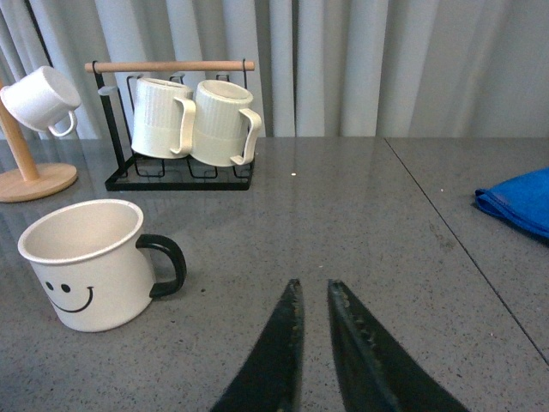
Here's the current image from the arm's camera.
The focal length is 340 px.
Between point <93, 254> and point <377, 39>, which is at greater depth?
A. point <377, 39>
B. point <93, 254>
A.
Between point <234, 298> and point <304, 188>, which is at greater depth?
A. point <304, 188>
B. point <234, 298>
A.
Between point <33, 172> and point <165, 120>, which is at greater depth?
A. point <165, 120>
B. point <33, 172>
B.
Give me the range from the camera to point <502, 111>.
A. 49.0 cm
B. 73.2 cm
B.
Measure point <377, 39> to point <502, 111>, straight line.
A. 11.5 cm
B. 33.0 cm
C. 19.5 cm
B.
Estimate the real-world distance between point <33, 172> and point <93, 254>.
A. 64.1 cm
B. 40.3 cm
B.
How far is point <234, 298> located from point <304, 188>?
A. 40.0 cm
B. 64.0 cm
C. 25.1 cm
C.
